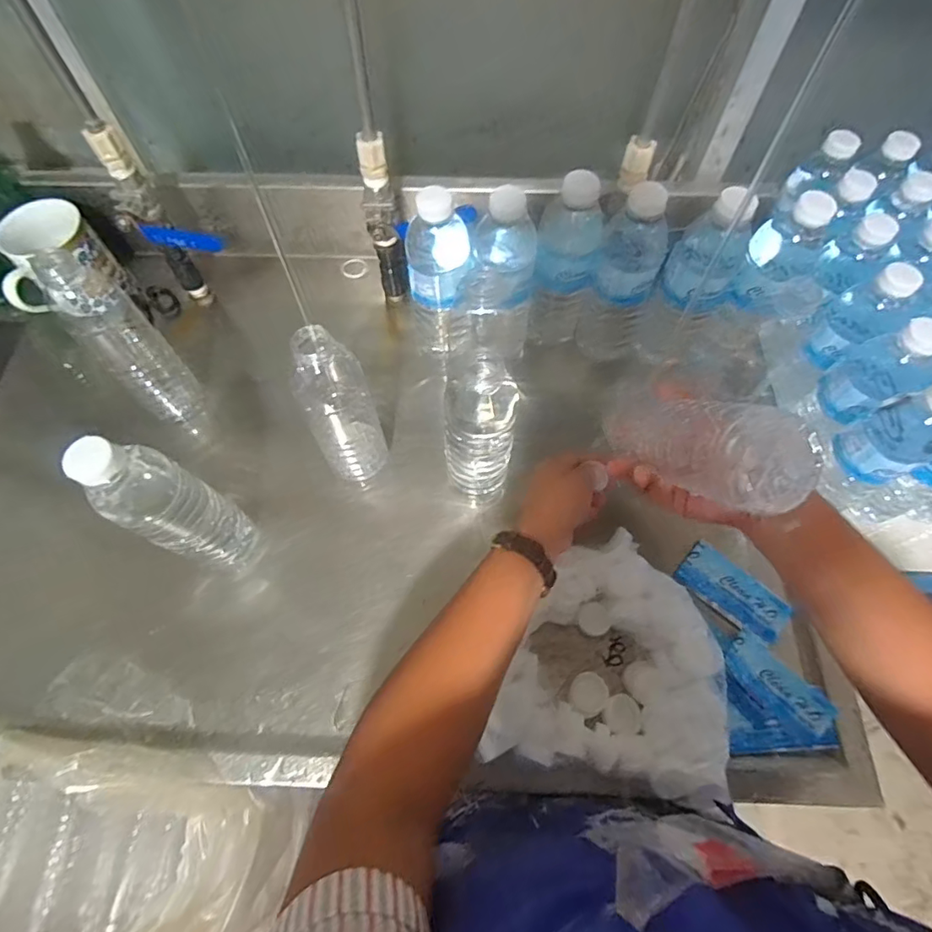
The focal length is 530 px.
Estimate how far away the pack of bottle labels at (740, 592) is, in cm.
50.7
